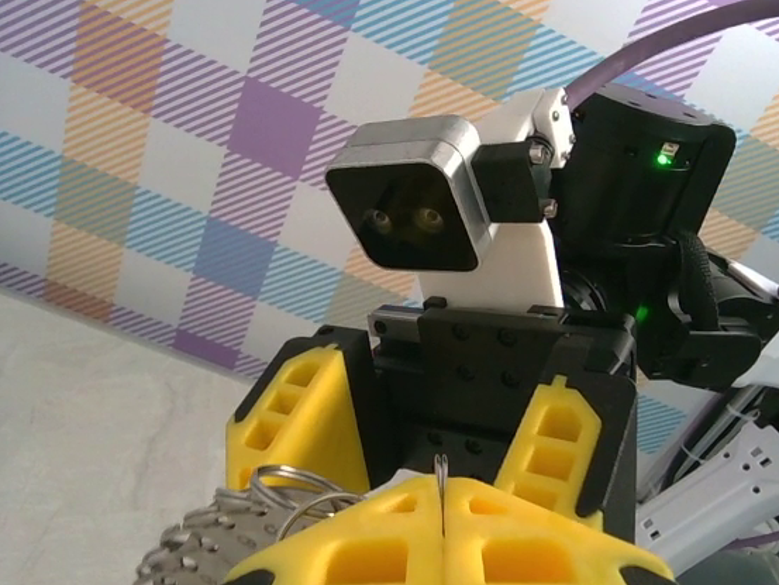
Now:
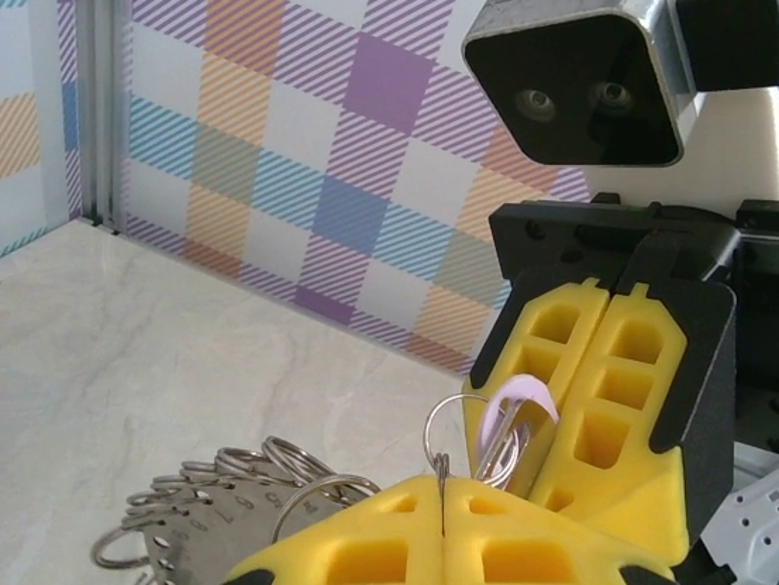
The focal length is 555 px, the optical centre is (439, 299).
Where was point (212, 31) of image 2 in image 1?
[81, 63]
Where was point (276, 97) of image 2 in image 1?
[155, 136]
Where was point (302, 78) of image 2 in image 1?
[183, 117]
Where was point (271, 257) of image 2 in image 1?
[147, 299]
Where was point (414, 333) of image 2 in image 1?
hidden
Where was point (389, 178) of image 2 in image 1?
[276, 221]
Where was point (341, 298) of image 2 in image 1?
[225, 341]
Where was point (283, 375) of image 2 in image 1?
[160, 428]
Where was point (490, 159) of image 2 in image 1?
hidden
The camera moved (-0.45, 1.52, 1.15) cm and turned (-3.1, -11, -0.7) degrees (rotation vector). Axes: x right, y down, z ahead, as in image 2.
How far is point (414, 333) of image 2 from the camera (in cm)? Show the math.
In image 1: hidden, so can't triangulate
Depth by eye ≈ 79.4 cm
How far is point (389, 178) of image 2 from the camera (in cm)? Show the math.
In image 1: (276, 221)
Lens distortion: small
Corrected for the turn = (276, 221) rotated by (3.1, 11, 0.7) degrees = (387, 192)
Parallax in y = 192 - 178 = 14 px
Pixels from centre = 192 - 299 = -107 px
Depth = (focal length * move down - pixels from centre * move ahead) / parallax = (555 * 1.52 - (-107) * 1.15) / 14 = (843.6 - (-123.05)) / 14 = 966.65 / 14 = 69.0 cm
